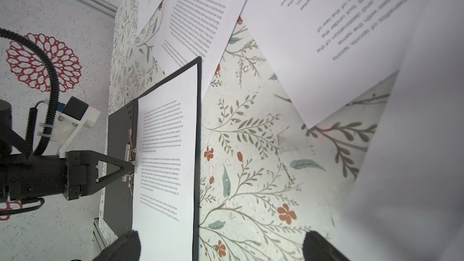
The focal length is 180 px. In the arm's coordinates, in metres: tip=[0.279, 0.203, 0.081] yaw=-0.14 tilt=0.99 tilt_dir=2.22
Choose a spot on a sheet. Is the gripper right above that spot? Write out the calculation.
Sheet: at (332, 35)
Where the gripper would land: (282, 218)
Error right in the picture ≈ 0.048 m
Error up in the picture ≈ 0.121 m
Picture right, in the arm's axes = (cos(yaw), sin(yaw)) = (cos(-0.14), sin(-0.14)) = (0.990, -0.140)
Picture up, in the arm's axes = (-sin(yaw), cos(yaw)) = (0.140, 0.990)
Move = error right × picture right + error up × picture up = 0.048 × (0.990, -0.140) + 0.121 × (0.140, 0.990) = (0.064, 0.113) m
New position = tip + move = (0.279, 0.203) + (0.064, 0.113) = (0.343, 0.316) m
Distance to move = √(0.064² + 0.113²) = 0.130 m
Lined up (within 0.02 m)? 0.130 ≥ 0.02, so no
